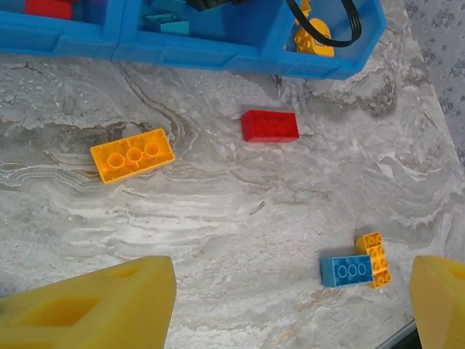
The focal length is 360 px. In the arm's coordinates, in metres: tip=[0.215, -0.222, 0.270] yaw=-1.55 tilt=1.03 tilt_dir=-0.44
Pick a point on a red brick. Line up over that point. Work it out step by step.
Red brick: pixel (271, 126)
Going straight down, the gripper lands at: (95, 293)
Offset right in the image ~ 0.142 m
Offset up in the image ~ 0.177 m
Image right, in the arm's axes = (cos(yaw), sin(yaw)) = (cos(-1.55), sin(-1.55)) = (0.021, -1.000)
Image up, in the arm's axes = (-sin(yaw), cos(yaw)) = (1.000, 0.021)
Move = offset right * image right + offset up * image up = 0.142 * (0.021, -1.000) + 0.177 * (1.000, 0.021) = (0.180, -0.138) m
New position = tip + move = (0.215, -0.222) + (0.180, -0.138) = (0.395, -0.360) m
Length of the move = sqrt(0.180**2 + (-0.138)**2) = 0.227 m
Lined up before moving (within 0.02 m)? 0.227 >= 0.02, so no
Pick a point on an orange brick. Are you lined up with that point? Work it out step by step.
Orange brick: pixel (131, 154)
Going straight down, the gripper lands at: (95, 293)
Offset right in the image ~ 0.002 m
Offset up in the image ~ 0.110 m
Image right, in the arm's axes = (cos(yaw), sin(yaw)) = (cos(-1.55), sin(-1.55)) = (0.021, -1.000)
Image up, in the arm's axes = (-sin(yaw), cos(yaw)) = (1.000, 0.021)
Move = offset right * image right + offset up * image up = 0.002 * (0.021, -1.000) + 0.110 * (1.000, 0.021) = (0.110, 0.000) m
New position = tip + move = (0.215, -0.222) + (0.110, 0.000) = (0.325, -0.222) m
Length of the move = sqrt(0.110**2 + 0.000**2) = 0.110 m
Lined up (within 0.02 m)? 0.110 >= 0.02, so no
